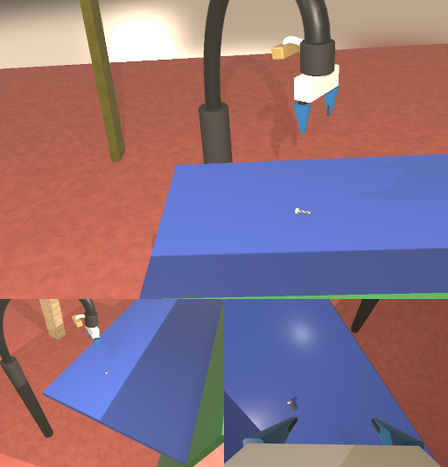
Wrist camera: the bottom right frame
<question>Of the two, the surface at [387, 415] and the surface at [393, 320], which one is farther back?</question>
<answer>surface at [393, 320]</answer>
<question>What's the depth to the bolt at pixel [291, 405], in cm? Leave out the unit.</question>
<answer>27.8</answer>
<question>Which object lies further away from the lens, the surface at [388, 359] or the surface at [363, 396]?</question>
<answer>surface at [388, 359]</answer>
